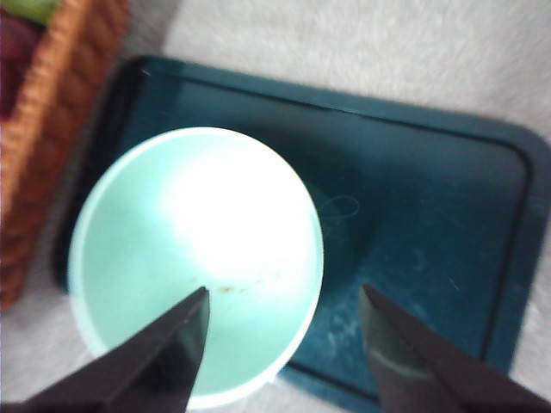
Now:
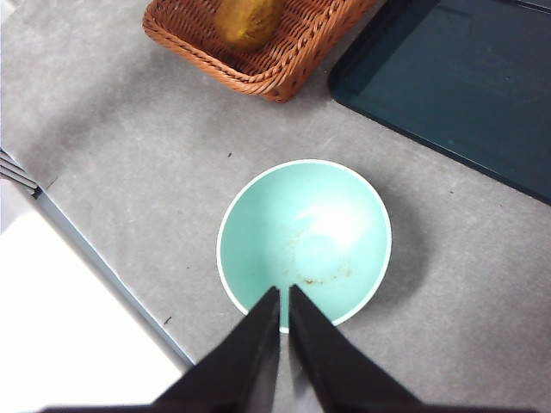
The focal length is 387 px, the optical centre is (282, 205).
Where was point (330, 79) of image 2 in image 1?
[55, 258]
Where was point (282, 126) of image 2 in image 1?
[22, 343]
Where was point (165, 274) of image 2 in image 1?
out of view
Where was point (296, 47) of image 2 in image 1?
out of view
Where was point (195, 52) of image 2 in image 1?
out of view
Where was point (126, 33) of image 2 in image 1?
out of view
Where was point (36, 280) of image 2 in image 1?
out of view
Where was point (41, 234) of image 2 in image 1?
out of view
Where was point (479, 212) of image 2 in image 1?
out of view
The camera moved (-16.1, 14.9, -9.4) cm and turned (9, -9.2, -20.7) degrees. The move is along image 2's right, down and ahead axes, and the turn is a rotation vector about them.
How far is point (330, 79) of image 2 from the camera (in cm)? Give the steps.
Same point in image 1: (55, 258)
Lens distortion: small
With the camera's turn undone = (55, 258) rotated by (-9, 9.2, 20.7) degrees = (114, 245)
Shift in x = 114 - 330 = -216 px
Pixels from centre = 114 - 282 = -168 px
Depth = (focal length × move right - pixels from centre × move ahead) / shift = (387 × (-16.1) - (-168) × (-9.4)) / (-216) = (-6230.7 - 1579.2) / (-216) = -7809.9 / (-216) = 36.2 cm
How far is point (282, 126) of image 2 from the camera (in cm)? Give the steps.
Same point in image 1: (22, 343)
Lens distortion: small
With the camera's turn undone = (22, 343) rotated by (-9, 9.2, 20.7) degrees = (54, 309)
Shift in x = 54 - 282 = -228 px
Pixels from centre = 54 - 282 = -228 px
Depth = (focal length × move right - pixels from centre × move ahead) / shift = (387 × (-16.1) - (-228) × (-9.4)) / (-228) = (-6230.7 - 2143.2) / (-228) = -8373.9 / (-228) = 36.7 cm
